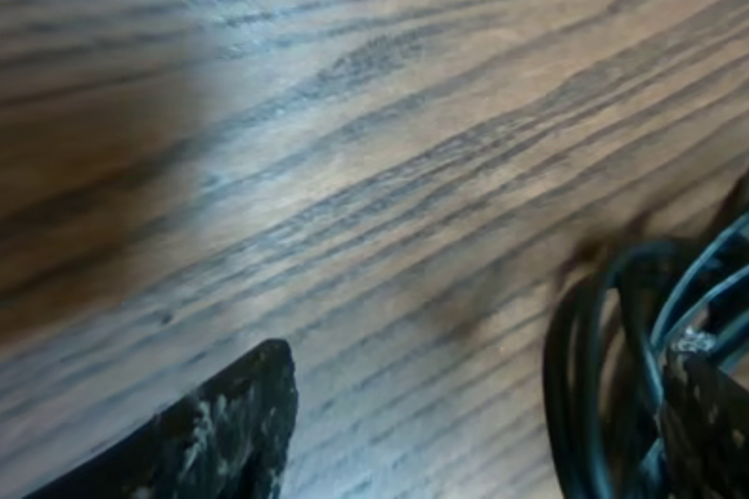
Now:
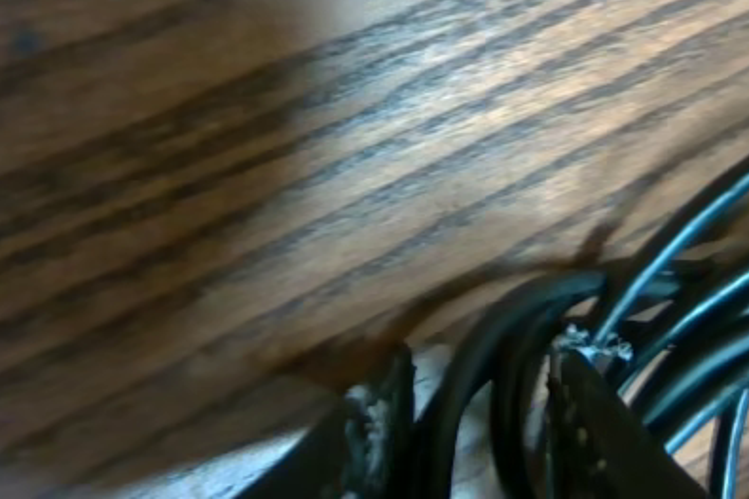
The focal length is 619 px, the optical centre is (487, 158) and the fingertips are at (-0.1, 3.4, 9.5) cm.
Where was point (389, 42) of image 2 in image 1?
[421, 168]
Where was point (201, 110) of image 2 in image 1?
[309, 217]
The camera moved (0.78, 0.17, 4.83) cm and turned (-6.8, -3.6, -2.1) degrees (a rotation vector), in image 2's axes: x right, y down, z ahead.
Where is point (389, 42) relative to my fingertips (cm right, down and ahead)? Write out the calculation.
In image 1: (421, 168)
Lens distortion: small
Corrected for the turn = (421, 168) rotated by (6.8, 3.6, 2.1) degrees = (461, 93)
Shift in x = 461 - 389 = 72 px
Pixels from centre = 461 - 487 = -26 px
Depth = (focal length * move right - pixels from centre * move ahead) / shift = (619 * 0.78 - (-26) * 4.83) / 72 = (482.82 - (-125.58)) / 72 = 608.4 / 72 = 8.4 cm
Right of the camera = (x - centre x) * depth / focal length = (389 - 487) * 8.4 / 619 = -1.3 cm
Down from the camera = (y - centre y) * depth / focal length = (42 - 158) * 8.4 / 619 = -1.6 cm
From the fingertips = (right, down, depth) - fingertips = (-1.3, -1.6, 8.4) - (-0.1, 3.4, 9.5) = (-1.2, -5.0, -1.1) cm
Between the fingers? no
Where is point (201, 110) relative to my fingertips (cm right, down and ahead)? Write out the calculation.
In image 1: (309, 217)
Lens distortion: small
Corrected for the turn = (309, 217) rotated by (6.8, 3.6, 2.1) degrees = (350, 137)
Shift in x = 350 - 201 = 149 px
Pixels from centre = 350 - 487 = -137 px
Depth = (focal length * move right - pixels from centre * move ahead) / shift = (619 * 0.78 - (-137) * 4.83) / 149 = (482.82 - (-661.71)) / 149 = 1144.53 / 149 = 7.7 cm
Right of the camera = (x - centre x) * depth / focal length = (201 - 487) * 7.7 / 619 = -3.6 cm
Down from the camera = (y - centre y) * depth / focal length = (110 - 158) * 7.7 / 619 = -0.6 cm
From the fingertips = (right, down, depth) - fingertips = (-3.6, -0.6, 7.7) - (-0.1, 3.4, 9.5) = (-3.5, -4.0, -1.8) cm
Between the fingers? no
